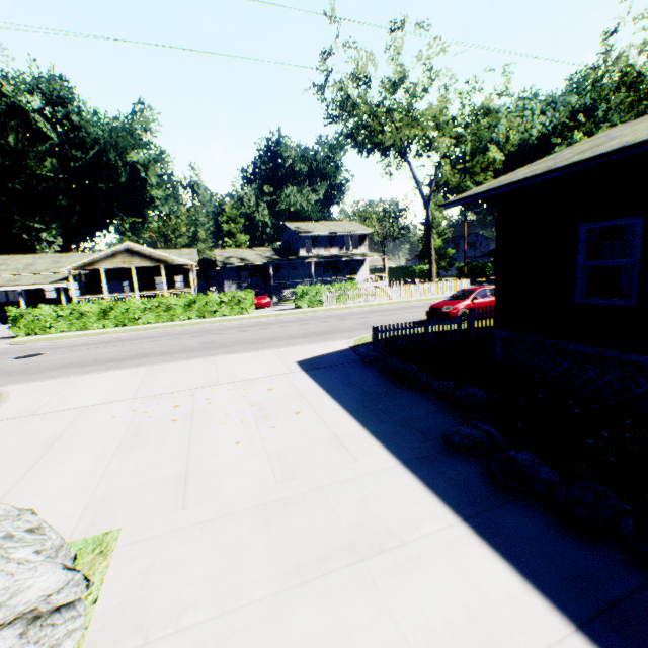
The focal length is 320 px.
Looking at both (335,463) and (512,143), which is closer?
(335,463)

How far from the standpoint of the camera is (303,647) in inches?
102

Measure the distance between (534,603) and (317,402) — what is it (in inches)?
199

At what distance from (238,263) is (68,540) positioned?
37870 mm

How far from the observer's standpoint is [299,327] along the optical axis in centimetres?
1769

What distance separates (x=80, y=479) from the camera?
5.04 m

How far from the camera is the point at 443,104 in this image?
2494cm

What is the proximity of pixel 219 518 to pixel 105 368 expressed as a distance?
1002 centimetres

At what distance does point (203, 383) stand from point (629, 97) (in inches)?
2205

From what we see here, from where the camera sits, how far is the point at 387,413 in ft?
21.7

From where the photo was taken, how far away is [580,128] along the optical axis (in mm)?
58844

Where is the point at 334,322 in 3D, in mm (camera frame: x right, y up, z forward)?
(613, 88, 18688)

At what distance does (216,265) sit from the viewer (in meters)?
49.2

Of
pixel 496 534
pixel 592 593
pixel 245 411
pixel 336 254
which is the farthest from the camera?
pixel 336 254

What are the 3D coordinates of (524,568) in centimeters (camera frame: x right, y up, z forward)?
(194, -236, 313)

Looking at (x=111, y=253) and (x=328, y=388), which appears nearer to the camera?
(x=328, y=388)

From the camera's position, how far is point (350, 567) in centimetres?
326

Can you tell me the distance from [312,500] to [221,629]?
167 centimetres

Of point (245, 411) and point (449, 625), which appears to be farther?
point (245, 411)

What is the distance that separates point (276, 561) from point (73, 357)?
14495 mm

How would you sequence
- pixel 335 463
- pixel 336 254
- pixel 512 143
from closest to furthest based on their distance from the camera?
pixel 335 463 → pixel 512 143 → pixel 336 254

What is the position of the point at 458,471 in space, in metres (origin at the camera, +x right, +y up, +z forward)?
(1.92, -2.11, 4.65)

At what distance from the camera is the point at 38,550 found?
9.29 ft
